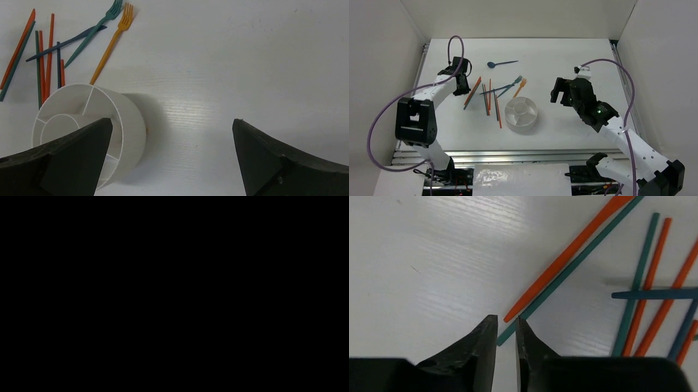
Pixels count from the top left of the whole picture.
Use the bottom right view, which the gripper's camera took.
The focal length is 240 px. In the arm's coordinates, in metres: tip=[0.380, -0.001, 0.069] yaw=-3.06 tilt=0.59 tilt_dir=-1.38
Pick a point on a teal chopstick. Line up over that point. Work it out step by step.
Teal chopstick: at (577, 260)
Spot straight below the gripper: (512, 293)
Error right in the image ≈ 0.053 m
Error up in the image ≈ 0.031 m
Image right, in the arm's axes = (cos(yaw), sin(yaw)) = (cos(-3.06), sin(-3.06)) = (-0.997, -0.082)
Image up, in the arm's axes = (-sin(yaw), cos(yaw)) = (0.082, -0.997)
Move = error right × image right + error up × image up = 0.053 × (-0.997, -0.082) + 0.031 × (0.082, -0.997) = (-0.050, -0.035) m
New position = tip + move = (0.380, -0.001) + (-0.050, -0.035) = (0.330, -0.036) m
Distance to move = √((-0.050)² + (-0.035)²) = 0.061 m
Lined up to begin with (within 0.02 m)? 0.061 ≥ 0.02, so no
